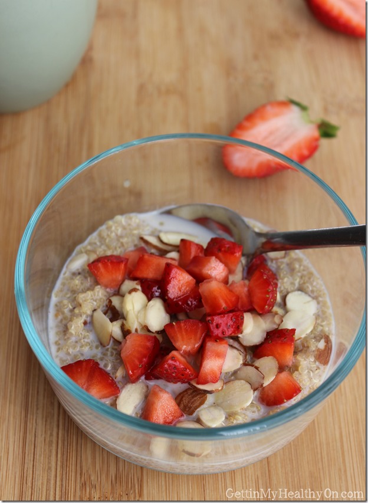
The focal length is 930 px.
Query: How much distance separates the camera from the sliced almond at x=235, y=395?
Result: about 35.8 centimeters
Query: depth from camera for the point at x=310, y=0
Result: about 49.8 centimeters
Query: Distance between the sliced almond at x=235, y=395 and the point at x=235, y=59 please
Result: about 20.5 centimeters
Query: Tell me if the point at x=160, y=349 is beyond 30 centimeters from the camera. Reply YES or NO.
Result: YES
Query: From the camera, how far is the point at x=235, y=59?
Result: about 48.9 centimeters
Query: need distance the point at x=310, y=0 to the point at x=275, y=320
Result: about 20.3 centimeters
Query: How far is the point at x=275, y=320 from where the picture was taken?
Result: about 38.2 centimeters
